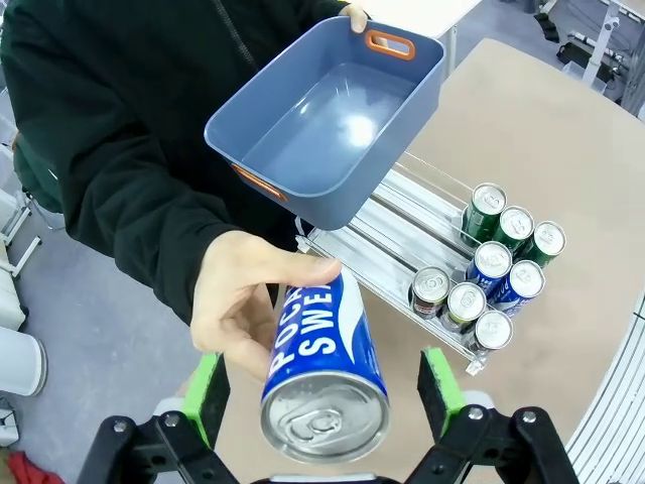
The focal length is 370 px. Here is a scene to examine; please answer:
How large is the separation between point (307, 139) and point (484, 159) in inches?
15.28

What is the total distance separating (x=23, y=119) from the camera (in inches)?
11.75

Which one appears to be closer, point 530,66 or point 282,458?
point 282,458

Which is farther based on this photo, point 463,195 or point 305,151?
point 463,195

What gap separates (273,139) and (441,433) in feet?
1.452

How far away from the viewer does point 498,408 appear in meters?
0.492

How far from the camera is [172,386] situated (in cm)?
150.3

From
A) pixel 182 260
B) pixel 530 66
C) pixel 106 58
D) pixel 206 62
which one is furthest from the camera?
pixel 530 66

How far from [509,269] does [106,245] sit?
506mm

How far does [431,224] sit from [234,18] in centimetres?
46.8

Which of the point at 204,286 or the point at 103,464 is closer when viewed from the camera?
the point at 103,464

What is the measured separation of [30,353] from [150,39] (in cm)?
208.9

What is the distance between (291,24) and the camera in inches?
19.62

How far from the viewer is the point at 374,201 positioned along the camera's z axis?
0.668 m

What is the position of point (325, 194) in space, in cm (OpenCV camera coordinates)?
(0.1, -4.7, 33.5)

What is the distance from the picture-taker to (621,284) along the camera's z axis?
51.1 cm

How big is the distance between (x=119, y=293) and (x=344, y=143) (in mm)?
1766

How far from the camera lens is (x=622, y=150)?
0.604 meters

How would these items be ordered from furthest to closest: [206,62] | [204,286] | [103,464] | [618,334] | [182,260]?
1. [618,334]
2. [206,62]
3. [182,260]
4. [204,286]
5. [103,464]

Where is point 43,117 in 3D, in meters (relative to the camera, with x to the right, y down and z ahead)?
(-0.318, -0.145, 0.305)

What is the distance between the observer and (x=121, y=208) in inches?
12.61

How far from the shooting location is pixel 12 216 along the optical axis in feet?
7.104

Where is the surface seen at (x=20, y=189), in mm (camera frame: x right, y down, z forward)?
(-2566, -471, 2270)
